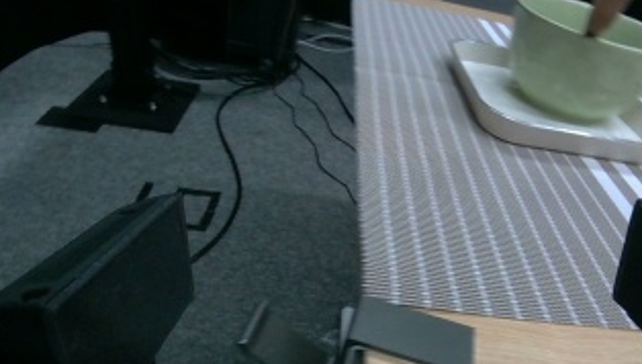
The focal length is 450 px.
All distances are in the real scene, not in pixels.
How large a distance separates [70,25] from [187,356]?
1.447 m

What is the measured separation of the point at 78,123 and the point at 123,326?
1.411 metres

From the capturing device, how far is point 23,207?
3.389 feet

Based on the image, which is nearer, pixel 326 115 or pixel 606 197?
pixel 606 197

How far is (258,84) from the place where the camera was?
168.2 centimetres

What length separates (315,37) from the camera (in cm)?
216.2

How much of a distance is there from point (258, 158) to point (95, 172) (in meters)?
0.415

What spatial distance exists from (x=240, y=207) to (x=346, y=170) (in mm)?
354

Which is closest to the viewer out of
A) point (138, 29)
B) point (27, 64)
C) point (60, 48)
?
point (138, 29)

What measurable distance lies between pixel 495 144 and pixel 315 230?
852 mm

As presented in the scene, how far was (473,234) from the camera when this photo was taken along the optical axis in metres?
0.207

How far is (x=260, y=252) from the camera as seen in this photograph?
102.6 cm

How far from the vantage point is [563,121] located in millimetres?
315

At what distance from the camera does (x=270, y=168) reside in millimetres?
1284

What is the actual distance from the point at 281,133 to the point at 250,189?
0.974ft

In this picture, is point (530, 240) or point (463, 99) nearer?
point (530, 240)

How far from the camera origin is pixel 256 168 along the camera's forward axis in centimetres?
127.4

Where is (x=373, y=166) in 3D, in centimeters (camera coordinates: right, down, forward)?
(2.9, -0.8, 24.2)

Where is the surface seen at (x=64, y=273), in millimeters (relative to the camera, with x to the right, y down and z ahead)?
(-34, 12, 62)

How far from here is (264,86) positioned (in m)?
1.680

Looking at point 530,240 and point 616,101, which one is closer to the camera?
point 530,240

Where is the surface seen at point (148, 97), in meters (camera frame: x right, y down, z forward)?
(-0.511, -0.252, 1.387)

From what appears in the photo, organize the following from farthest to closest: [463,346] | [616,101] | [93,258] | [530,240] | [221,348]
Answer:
[221,348] → [616,101] → [530,240] → [463,346] → [93,258]
